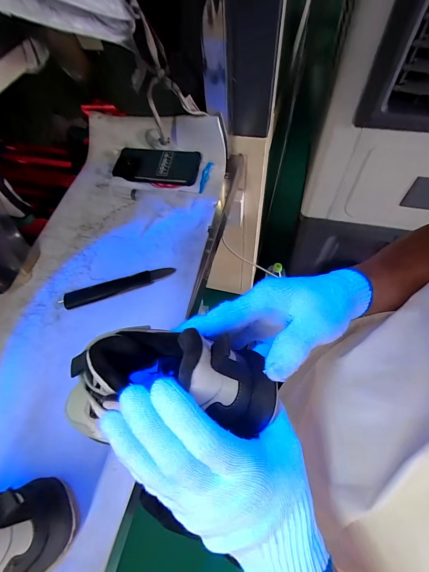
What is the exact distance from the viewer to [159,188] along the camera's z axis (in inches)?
21.18

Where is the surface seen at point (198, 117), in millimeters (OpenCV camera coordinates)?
(-29, -308, 518)

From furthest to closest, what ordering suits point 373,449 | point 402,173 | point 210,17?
1. point 402,173
2. point 210,17
3. point 373,449

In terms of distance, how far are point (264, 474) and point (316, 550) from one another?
8.0cm

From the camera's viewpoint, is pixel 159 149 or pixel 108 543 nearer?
pixel 108 543

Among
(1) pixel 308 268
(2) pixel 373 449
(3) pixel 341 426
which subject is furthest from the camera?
(1) pixel 308 268

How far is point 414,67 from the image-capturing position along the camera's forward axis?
0.478 metres

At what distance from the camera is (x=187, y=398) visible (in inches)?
7.51

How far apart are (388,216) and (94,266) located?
0.715 meters

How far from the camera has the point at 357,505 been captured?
0.247 metres

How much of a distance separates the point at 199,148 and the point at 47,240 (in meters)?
0.331

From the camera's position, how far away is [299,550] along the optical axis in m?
0.213

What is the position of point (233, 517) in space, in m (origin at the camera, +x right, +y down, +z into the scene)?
(0.013, 0.163, 0.200)

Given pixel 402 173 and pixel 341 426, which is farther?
pixel 402 173

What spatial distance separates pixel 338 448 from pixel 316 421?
33 millimetres

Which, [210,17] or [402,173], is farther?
[402,173]

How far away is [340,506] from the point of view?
25.6cm

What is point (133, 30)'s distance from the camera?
36.7 cm

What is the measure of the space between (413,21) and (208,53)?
1.288ft

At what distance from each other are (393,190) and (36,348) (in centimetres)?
79.4

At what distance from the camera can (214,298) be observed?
3.687ft

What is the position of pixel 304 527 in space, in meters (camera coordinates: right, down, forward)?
(0.069, 0.186, 0.218)

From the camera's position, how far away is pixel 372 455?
256 mm
